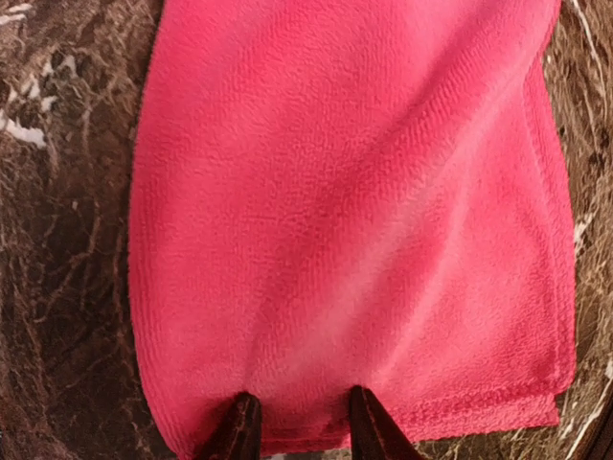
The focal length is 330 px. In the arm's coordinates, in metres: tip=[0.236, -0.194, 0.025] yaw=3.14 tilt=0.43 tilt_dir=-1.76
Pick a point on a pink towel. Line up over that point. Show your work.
Pink towel: at (350, 218)
Where the gripper would land: (306, 405)
Error right in the image: about 0.012 m
Error up in the image: about 0.057 m
Image right, in the arm's axes = (cos(yaw), sin(yaw)) = (cos(3.14), sin(3.14)) = (-1.000, 0.002)
Image up, in the arm's axes = (-sin(yaw), cos(yaw)) = (-0.002, -1.000)
Move = error right * image right + error up * image up = 0.012 * (-1.000, 0.002) + 0.057 * (-0.002, -1.000) = (-0.012, -0.057) m
Target = tip + move = (0.236, -0.194) + (-0.012, -0.057) = (0.224, -0.251) m
Distance to move = sqrt((-0.012)^2 + (-0.057)^2) = 0.058 m
Lined up already (within 0.02 m)? 0.058 >= 0.02, so no
